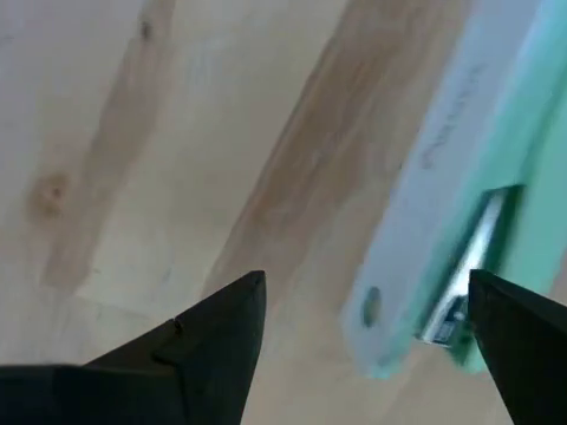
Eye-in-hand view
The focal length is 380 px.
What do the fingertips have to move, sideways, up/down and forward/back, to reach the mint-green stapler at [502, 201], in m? Right: 0.040 metres / up: 0.022 metres / forward: 0.010 metres.
